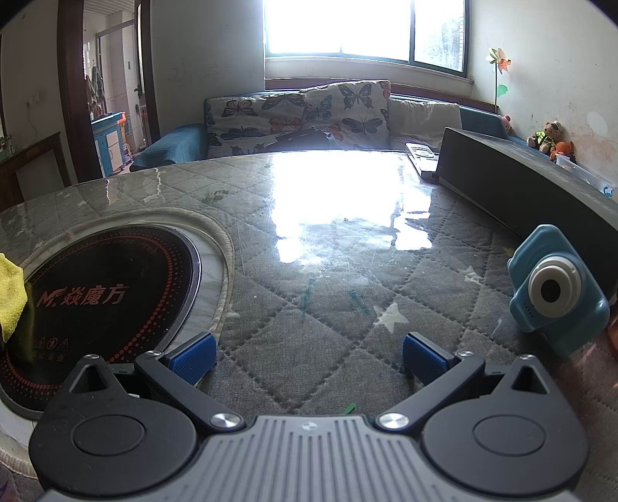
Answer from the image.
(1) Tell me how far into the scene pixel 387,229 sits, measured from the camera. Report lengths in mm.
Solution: Roughly 238 mm from the viewpoint.
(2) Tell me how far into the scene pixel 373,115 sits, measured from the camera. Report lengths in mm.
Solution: Roughly 1658 mm from the viewpoint.
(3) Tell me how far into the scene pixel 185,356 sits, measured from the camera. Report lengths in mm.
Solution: Roughly 95 mm from the viewpoint.
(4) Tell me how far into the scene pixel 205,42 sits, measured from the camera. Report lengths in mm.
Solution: Roughly 1414 mm from the viewpoint.
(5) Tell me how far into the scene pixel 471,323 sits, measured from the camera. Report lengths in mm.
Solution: Roughly 151 mm from the viewpoint.
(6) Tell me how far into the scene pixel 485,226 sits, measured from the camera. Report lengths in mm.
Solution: Roughly 250 mm from the viewpoint.
